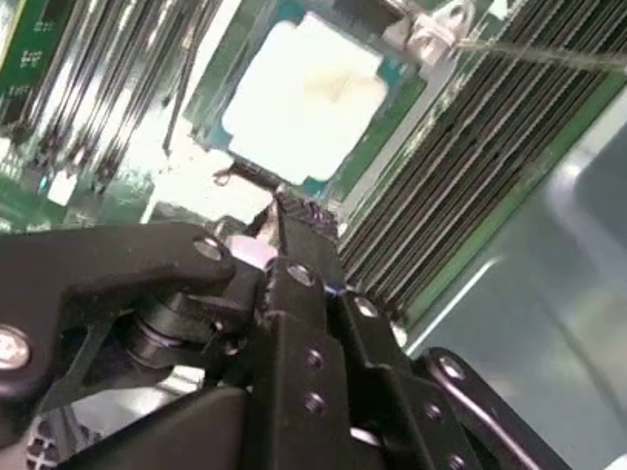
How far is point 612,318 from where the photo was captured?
17.9 centimetres

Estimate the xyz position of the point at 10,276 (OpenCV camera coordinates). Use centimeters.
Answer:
(-4.0, 0.5, 7.6)

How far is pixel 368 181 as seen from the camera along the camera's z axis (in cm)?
22.3

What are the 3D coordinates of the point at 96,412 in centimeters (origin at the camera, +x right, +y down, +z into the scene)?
(-10.6, 8.6, 28.4)

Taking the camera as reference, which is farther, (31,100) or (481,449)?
(31,100)

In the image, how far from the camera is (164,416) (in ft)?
0.244

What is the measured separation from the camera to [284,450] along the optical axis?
70mm

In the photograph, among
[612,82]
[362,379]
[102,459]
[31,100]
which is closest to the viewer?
[102,459]

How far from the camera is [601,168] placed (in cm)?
21.5

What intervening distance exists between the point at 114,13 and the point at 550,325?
167 mm

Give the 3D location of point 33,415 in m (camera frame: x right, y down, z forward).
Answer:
(-0.032, 0.021, 0.067)

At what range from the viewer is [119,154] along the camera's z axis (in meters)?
0.209

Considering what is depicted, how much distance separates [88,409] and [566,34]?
25.1 cm

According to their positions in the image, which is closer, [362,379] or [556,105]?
[362,379]

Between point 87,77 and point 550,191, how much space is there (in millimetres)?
165

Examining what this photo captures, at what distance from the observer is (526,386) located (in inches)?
7.64

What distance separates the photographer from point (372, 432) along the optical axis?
3.82 inches

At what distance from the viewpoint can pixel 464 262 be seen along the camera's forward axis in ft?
0.801

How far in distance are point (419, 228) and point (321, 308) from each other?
126mm

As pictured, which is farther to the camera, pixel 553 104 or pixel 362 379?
pixel 553 104

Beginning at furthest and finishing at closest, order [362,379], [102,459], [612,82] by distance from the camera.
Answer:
[612,82] → [362,379] → [102,459]

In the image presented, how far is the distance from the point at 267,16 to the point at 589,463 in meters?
0.155

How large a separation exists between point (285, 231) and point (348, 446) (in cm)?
7.3
